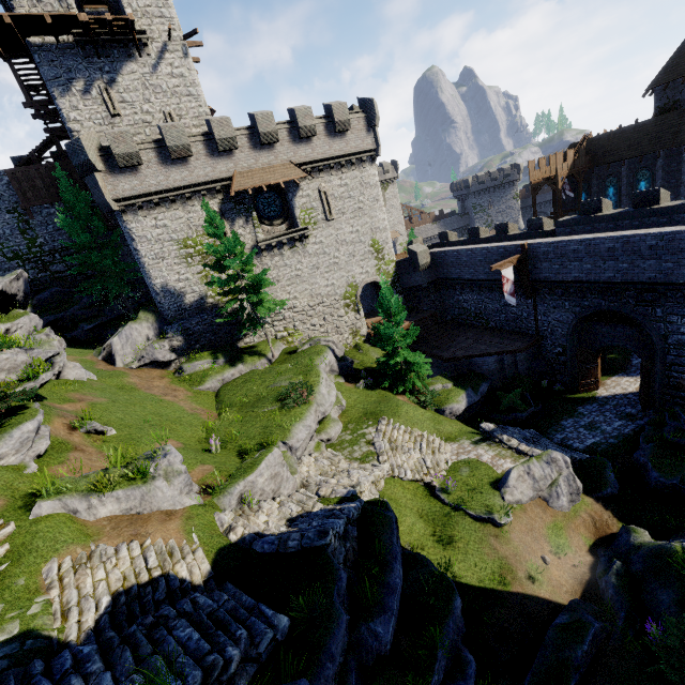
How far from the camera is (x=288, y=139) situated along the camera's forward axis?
2472 centimetres

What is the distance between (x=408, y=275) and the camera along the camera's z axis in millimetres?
31672

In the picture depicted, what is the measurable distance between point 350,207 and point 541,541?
2514cm

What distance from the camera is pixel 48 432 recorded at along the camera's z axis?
1087 cm

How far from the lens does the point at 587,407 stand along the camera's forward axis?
22859 mm

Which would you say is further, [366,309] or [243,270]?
[366,309]

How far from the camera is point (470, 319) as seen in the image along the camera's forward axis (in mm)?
31250

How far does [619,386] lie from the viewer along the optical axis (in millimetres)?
24062

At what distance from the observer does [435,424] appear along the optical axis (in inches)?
785

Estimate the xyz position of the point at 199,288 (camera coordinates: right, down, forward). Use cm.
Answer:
(-1005, -380, 2408)

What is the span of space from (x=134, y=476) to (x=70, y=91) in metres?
27.8

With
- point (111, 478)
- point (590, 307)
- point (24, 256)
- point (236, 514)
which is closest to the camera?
point (111, 478)

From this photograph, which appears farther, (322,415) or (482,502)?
(322,415)

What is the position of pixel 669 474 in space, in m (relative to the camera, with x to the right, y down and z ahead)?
(14.97, 6.05, 15.68)

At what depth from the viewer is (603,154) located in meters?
38.7

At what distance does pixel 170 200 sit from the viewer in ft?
72.8

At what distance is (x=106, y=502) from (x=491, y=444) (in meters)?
17.1

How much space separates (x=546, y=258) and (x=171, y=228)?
24.8 m

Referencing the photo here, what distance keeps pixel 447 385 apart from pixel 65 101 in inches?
1273

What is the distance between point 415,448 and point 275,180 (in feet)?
65.6

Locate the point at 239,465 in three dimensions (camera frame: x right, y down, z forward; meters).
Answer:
(-4.14, 4.91, 13.72)

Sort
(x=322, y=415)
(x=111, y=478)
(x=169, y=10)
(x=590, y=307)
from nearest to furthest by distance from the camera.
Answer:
(x=111, y=478), (x=322, y=415), (x=590, y=307), (x=169, y=10)
